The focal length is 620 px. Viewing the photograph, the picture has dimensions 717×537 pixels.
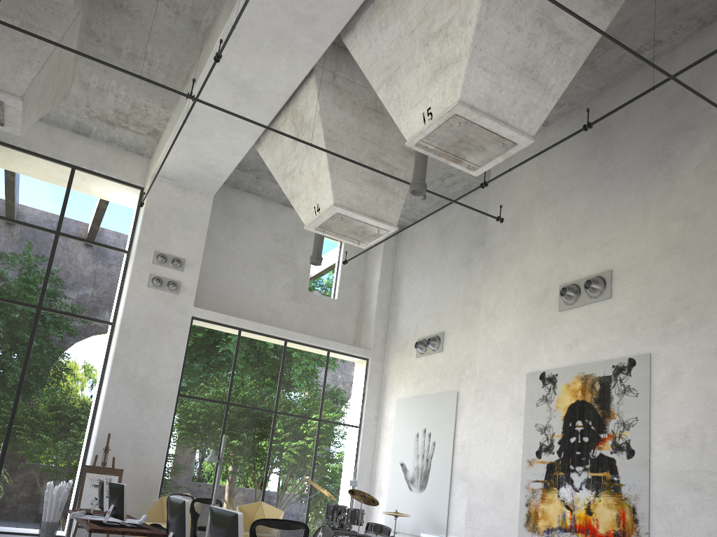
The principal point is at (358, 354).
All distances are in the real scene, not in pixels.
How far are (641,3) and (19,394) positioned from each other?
12.7m

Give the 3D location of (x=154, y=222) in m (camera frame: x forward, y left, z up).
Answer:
(13.37, 4.44, 2.86)

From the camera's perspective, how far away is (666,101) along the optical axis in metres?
9.16

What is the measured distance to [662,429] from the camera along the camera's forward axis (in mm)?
8091

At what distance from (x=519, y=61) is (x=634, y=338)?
4.15m

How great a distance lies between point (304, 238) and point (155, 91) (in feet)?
17.4

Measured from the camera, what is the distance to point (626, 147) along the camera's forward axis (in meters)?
9.66

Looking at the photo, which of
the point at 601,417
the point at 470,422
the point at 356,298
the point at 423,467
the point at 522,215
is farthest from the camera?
the point at 356,298

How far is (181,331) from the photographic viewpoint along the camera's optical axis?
43.7ft

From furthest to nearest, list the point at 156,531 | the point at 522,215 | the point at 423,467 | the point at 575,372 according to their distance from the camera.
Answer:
the point at 423,467
the point at 522,215
the point at 575,372
the point at 156,531

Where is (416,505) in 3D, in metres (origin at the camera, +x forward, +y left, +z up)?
(13.22, -1.24, -3.26)

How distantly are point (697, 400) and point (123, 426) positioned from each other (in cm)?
1023

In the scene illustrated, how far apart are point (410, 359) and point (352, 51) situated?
296 inches

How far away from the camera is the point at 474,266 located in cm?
1327

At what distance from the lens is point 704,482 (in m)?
7.46

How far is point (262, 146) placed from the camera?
11.8m

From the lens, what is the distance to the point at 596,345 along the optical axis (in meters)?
9.33

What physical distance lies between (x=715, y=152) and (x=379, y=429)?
944 cm

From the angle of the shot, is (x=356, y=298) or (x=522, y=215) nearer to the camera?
(x=522, y=215)

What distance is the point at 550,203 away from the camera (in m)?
10.9

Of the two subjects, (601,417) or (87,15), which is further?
(87,15)

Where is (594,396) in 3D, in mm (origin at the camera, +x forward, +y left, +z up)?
(9151, -3506, -628)

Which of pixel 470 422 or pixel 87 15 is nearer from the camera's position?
pixel 87 15
